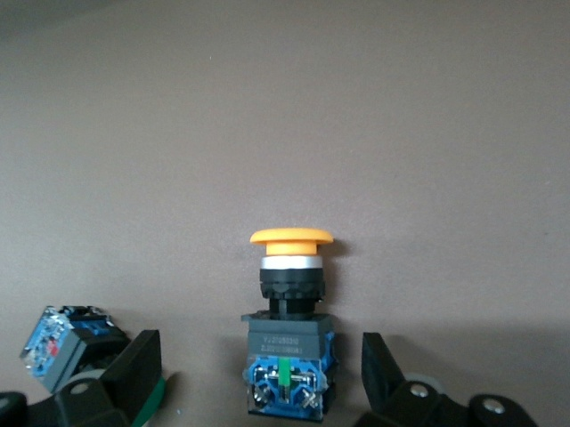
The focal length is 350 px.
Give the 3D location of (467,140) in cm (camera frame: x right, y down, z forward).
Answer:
(8.8, -3.6, 16.7)

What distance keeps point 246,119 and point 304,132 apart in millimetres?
39

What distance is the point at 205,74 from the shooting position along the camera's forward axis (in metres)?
0.227

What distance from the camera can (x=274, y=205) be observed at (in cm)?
19.2

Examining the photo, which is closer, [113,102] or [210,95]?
[210,95]

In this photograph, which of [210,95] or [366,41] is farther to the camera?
[210,95]

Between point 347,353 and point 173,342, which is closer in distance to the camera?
point 347,353

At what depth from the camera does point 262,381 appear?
0.476ft

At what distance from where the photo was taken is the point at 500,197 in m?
0.157

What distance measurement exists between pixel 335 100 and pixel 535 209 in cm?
11.2

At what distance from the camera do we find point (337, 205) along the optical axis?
7.11 inches

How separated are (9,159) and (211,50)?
187mm

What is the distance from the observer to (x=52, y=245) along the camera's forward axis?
0.237 meters

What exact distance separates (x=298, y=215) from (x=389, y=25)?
4.71 inches

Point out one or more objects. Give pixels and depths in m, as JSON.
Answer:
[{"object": "yellow button", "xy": [289, 342], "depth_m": 0.143}]

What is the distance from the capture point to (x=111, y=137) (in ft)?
0.791

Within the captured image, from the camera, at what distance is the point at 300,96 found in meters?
0.201

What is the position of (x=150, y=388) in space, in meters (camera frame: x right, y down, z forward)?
(-0.056, 0.070, 0.139)
